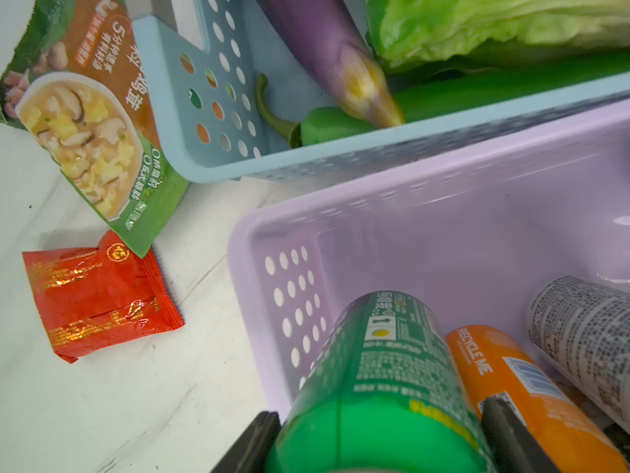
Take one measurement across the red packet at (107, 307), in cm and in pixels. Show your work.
True span ≈ 6.8 cm
Opposite edges: (89, 248), (119, 343)
Span in the image = √((119 - 89)² + (343 - 248)²) = 100 px
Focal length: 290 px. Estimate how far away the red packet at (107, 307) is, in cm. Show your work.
Distance = focal length × true span / span in the image = 290 × 6.8 / 100 = 19.7 cm
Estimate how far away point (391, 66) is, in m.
0.136
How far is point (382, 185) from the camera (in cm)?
11.6
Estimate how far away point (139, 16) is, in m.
0.111
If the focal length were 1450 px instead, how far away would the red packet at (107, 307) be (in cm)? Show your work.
Distance = focal length × true span / span in the image = 1450 × 6.8 / 100 = 98.6 cm
